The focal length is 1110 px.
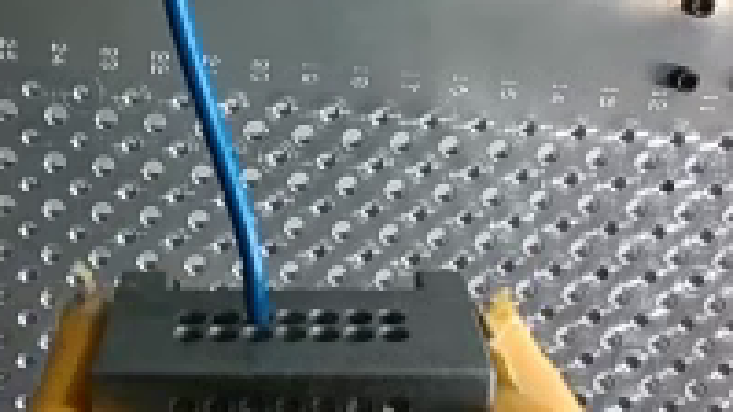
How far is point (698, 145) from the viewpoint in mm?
462

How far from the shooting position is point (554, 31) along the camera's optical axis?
44.2cm

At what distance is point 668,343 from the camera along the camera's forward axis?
0.492 m

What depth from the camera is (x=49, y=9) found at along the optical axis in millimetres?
420

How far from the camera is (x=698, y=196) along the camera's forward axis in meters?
0.470

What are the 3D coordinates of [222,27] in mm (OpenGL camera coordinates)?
(-56, 70, -429)

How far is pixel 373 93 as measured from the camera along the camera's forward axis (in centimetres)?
44.3

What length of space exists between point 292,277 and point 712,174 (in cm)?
17.7

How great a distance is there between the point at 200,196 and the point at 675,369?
8.64 inches

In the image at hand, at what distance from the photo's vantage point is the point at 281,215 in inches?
17.95

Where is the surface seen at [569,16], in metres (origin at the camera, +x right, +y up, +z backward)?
(0.079, 0.074, -0.440)

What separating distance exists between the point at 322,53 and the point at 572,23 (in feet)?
0.323

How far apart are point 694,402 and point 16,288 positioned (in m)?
0.297

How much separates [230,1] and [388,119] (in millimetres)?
79

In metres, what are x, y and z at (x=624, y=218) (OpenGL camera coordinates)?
(0.106, -0.005, -0.470)

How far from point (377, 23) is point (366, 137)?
0.046m

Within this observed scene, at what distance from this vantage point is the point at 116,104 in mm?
435

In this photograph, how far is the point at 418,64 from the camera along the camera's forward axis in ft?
1.447
